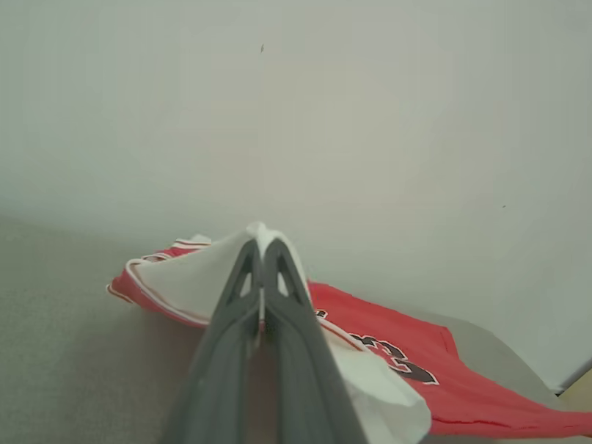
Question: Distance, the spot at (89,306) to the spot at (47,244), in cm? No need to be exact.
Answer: 9cm

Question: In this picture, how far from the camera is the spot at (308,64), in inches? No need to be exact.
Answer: 18in

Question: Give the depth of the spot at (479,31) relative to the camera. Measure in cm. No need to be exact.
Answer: 52cm

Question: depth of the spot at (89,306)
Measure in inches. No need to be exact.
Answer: 11in

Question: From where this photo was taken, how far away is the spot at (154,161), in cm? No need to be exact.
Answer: 47cm

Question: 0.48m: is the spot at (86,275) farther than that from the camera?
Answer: No

